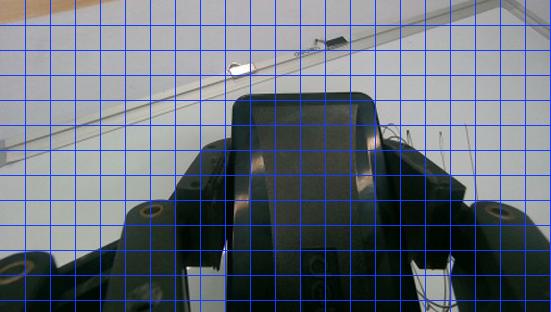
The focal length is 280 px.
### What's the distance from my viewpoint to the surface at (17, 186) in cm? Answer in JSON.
{"result_cm": 15.5}

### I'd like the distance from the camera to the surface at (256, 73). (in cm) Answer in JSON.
{"result_cm": 20.2}

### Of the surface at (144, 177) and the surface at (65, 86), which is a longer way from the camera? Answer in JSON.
{"result": "surface at (65, 86)"}

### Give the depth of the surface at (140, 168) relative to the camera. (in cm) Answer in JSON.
{"result_cm": 16.4}

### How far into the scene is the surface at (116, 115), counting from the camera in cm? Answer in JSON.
{"result_cm": 17.9}

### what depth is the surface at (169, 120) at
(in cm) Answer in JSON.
{"result_cm": 18.1}

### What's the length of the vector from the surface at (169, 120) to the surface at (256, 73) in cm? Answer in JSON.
{"result_cm": 6.9}

